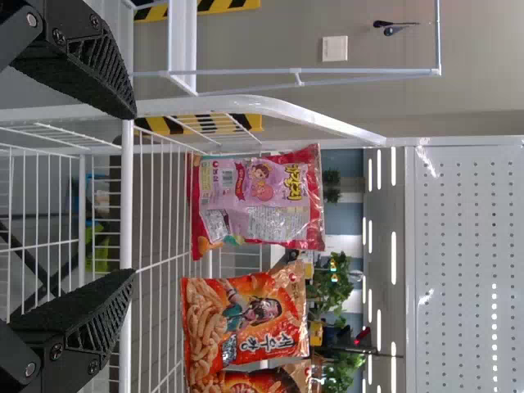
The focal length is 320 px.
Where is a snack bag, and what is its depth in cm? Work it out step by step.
Location: (251, 200)
Opposite edges: (191, 207), (323, 196)
Size in the image = √((323 − 191)² + (207 − 196)²) = 132 px
True size ≈ 21.3 cm
Depth = focal length × true size ÷ size in the image = 320 × 21.3 ÷ 132 = 51.6 cm
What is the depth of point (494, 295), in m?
0.501
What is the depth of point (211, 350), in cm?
48.6
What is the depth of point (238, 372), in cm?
51.7
